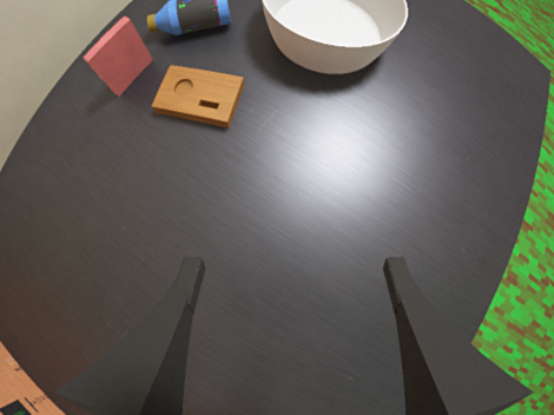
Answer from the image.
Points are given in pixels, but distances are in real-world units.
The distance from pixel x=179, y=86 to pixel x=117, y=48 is 110 millimetres.
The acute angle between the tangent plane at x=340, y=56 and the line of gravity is 7°.
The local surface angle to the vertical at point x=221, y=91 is 90°.
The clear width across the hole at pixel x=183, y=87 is 28 millimetres.
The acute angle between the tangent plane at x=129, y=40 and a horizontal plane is 90°.
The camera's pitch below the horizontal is 82°.
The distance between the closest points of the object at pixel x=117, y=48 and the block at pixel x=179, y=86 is 51 millimetres.
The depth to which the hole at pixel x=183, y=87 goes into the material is 7 millimetres.
